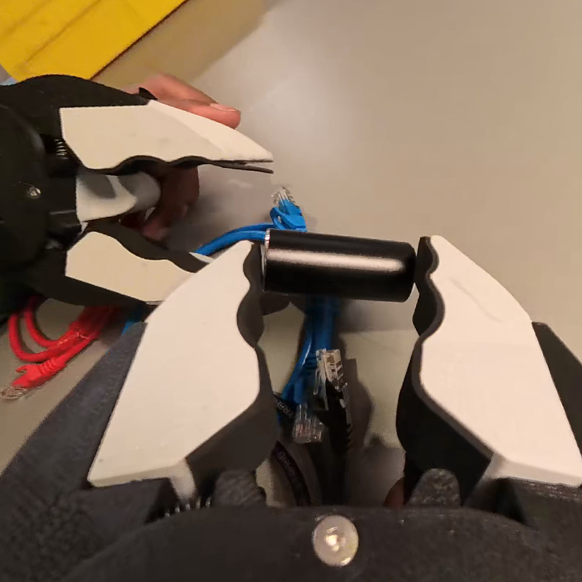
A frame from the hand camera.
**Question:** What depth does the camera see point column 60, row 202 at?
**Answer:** About 20.0 cm

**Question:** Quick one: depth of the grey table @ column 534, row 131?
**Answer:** About 18.6 cm

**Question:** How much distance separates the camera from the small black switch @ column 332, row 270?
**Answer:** About 12.9 cm

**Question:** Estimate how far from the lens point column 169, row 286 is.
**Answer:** About 19.3 cm

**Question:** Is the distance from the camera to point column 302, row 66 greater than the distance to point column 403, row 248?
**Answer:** Yes

